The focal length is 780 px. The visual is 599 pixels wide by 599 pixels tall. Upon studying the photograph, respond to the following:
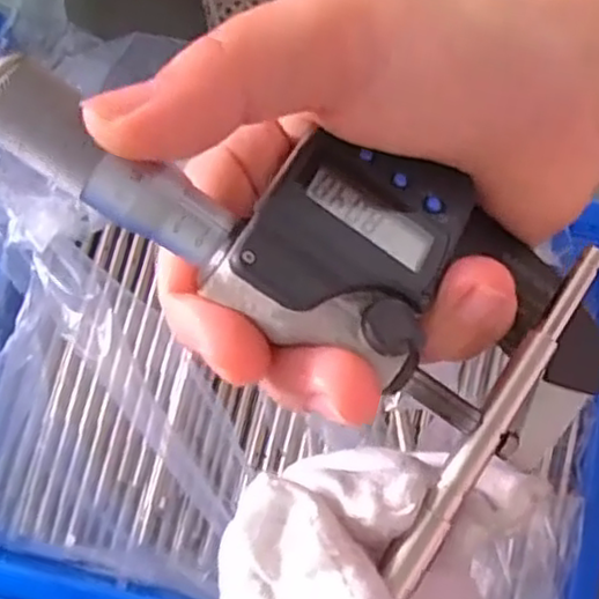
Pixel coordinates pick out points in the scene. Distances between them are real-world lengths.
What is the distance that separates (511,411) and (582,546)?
325mm

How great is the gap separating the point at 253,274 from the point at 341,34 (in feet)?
0.161

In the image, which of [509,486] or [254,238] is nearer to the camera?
[254,238]

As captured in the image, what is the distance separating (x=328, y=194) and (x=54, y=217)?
269mm

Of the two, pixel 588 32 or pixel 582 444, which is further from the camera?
pixel 582 444

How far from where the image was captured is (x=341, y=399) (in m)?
0.154

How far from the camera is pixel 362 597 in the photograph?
157mm

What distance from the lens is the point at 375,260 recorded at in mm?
161

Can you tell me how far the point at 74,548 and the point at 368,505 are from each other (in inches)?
13.96

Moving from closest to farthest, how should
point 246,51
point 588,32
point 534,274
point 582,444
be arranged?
point 246,51 → point 588,32 → point 534,274 → point 582,444

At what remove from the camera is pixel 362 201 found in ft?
0.552

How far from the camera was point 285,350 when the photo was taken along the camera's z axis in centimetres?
16.3

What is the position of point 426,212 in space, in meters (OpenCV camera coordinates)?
(0.028, -0.020, 0.172)

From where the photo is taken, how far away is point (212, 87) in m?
0.141

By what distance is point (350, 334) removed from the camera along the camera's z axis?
0.161 metres

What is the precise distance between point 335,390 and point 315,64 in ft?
0.208

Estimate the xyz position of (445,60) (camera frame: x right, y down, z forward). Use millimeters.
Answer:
(29, -47, 150)

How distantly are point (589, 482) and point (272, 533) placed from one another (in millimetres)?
345

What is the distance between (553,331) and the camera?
17.4cm

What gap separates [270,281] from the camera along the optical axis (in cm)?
15.0

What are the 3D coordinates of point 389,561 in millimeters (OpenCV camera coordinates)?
(20, 57, 172)

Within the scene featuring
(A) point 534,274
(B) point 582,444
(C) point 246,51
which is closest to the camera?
(C) point 246,51

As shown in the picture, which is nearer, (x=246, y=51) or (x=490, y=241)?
(x=246, y=51)
